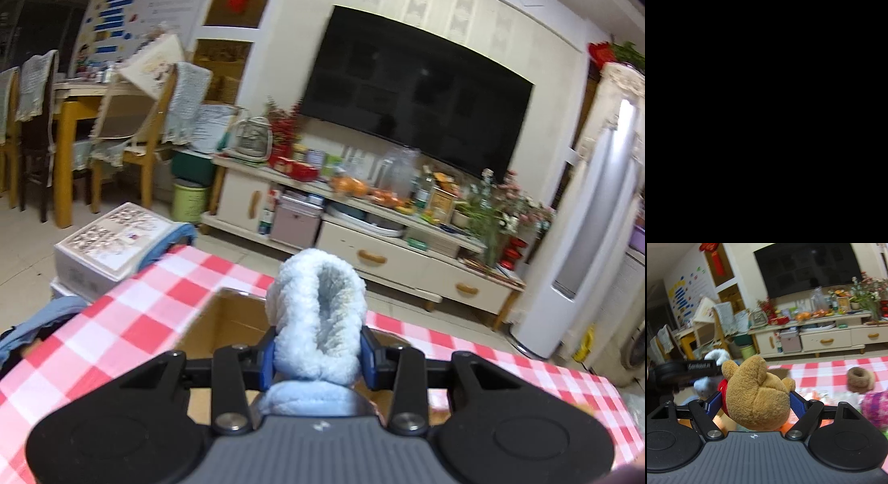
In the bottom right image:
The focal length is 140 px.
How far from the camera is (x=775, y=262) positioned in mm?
1222

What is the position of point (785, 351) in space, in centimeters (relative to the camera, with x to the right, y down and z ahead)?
(19.3, -12.0, 143.1)

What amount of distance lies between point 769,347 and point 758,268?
975mm

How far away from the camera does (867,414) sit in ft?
0.550

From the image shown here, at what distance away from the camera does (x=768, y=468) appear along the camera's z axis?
0.039m

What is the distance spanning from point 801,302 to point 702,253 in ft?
5.692

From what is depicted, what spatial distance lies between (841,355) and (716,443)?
142.0cm

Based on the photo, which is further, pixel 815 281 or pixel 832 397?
pixel 815 281

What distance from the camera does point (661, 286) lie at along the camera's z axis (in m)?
2.223

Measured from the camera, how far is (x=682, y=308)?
7.099 feet

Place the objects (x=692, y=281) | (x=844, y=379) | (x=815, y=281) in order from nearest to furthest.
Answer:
(x=844, y=379), (x=815, y=281), (x=692, y=281)

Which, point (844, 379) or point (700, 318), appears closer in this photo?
point (844, 379)

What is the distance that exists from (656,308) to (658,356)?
239.9 centimetres

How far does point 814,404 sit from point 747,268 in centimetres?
180.6

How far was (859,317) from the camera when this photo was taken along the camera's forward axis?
1001 millimetres

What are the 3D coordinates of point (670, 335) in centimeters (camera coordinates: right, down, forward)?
(-114.6, -33.2, 131.5)

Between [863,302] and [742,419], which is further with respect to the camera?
[863,302]

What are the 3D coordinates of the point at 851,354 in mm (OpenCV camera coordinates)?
(839, -86, 1188)

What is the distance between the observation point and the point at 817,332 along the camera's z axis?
1217 millimetres

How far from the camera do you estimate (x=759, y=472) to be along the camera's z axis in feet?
0.122

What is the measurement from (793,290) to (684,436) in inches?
61.17

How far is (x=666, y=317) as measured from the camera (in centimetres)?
300.9

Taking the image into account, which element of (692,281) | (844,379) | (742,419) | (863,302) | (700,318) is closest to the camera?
(742,419)
